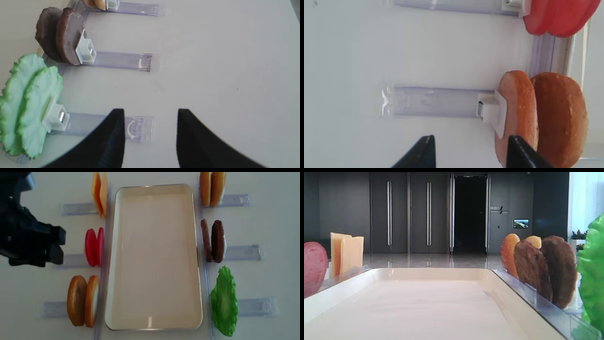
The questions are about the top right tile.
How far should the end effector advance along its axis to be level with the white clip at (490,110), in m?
approximately 0.123 metres

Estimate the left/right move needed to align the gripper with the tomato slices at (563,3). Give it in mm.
right 79 millimetres

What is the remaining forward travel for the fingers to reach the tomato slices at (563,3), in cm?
approximately 12.6 centimetres

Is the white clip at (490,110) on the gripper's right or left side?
right

